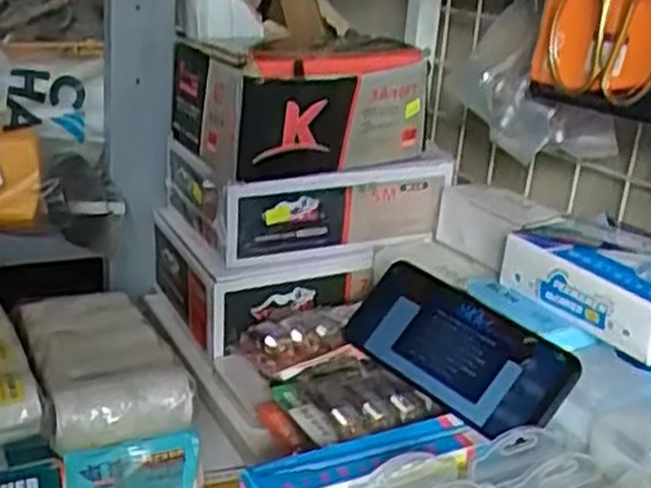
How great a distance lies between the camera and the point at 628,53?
0.60 meters

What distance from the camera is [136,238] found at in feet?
2.81

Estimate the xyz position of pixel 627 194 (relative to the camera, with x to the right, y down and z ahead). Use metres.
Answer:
(0.247, -0.041, 0.721)

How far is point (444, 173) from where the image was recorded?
0.81 metres

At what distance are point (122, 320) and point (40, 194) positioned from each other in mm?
175

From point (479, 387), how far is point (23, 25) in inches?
29.92

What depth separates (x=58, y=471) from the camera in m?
0.55

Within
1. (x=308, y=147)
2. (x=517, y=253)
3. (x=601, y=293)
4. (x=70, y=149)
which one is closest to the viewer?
(x=601, y=293)

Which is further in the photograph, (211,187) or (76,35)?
(76,35)

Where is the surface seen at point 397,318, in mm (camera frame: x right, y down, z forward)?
(53, 55, 640)

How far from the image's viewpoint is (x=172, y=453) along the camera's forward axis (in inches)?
22.96

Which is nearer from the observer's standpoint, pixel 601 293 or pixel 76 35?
pixel 601 293

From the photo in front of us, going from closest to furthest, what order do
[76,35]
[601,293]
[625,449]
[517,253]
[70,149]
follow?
1. [625,449]
2. [601,293]
3. [517,253]
4. [70,149]
5. [76,35]

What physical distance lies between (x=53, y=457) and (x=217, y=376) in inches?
8.27

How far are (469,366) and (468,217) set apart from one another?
21.5cm

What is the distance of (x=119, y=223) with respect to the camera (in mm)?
816

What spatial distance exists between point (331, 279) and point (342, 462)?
9.98 inches

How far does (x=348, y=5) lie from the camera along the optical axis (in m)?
1.07

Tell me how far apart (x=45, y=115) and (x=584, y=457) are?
0.59 metres

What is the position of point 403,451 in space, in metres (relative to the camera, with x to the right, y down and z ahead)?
(0.049, 0.130, 0.544)

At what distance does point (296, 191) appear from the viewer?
72.8 cm

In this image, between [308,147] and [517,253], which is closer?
[517,253]

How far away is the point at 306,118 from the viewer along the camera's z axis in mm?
699
